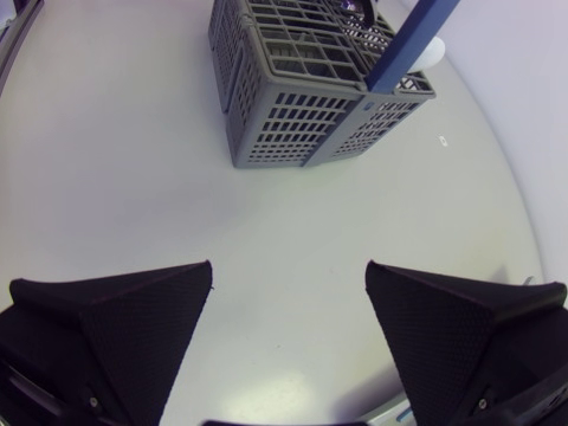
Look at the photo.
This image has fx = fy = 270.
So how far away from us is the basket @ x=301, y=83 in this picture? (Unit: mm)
~138 millimetres.

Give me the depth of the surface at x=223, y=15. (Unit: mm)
~199 millimetres.

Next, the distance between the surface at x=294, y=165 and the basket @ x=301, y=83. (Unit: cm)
~11.4 centimetres.

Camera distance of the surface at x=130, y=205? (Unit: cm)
~19.6 centimetres.

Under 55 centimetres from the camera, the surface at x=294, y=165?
Yes.

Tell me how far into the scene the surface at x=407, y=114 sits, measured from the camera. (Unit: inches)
~7.5 inches.

